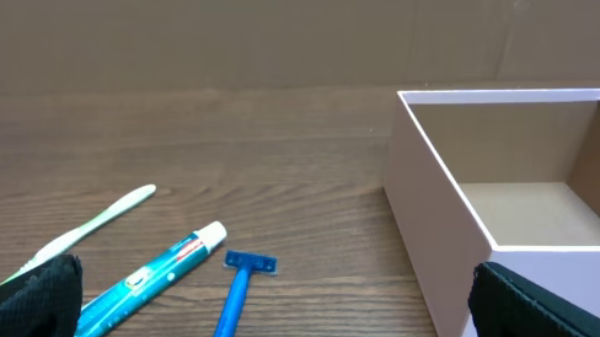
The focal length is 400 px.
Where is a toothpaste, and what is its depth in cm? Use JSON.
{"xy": [107, 311], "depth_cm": 26.5}
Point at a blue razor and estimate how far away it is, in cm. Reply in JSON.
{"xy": [251, 262], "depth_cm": 30.6}
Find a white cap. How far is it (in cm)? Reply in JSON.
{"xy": [210, 233], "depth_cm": 32.0}
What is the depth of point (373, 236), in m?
0.34
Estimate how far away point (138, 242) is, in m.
0.34
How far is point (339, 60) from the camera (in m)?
0.61
